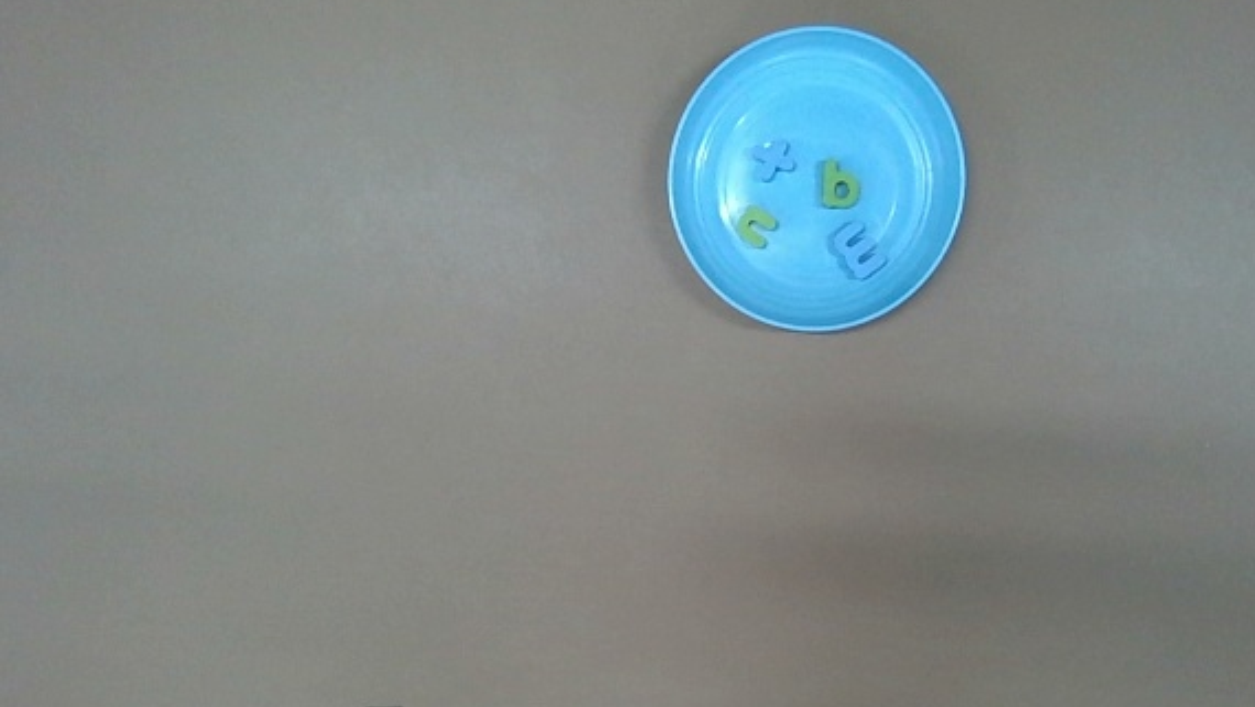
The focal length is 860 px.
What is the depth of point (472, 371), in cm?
61.7
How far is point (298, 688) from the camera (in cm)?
65.4
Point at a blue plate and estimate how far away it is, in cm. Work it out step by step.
Position in the image: (815, 181)
Edge pixels: (710, 285), (923, 72)
Span in pixels = sqrt((923 - 710)^2 + (285 - 72)^2) = 301 px
Physical span: about 19.9 cm
Distance from the camera = focal length * physical span / span in pixels = 860 * 19.9 / 301 = 56.9 cm
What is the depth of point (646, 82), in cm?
58.7
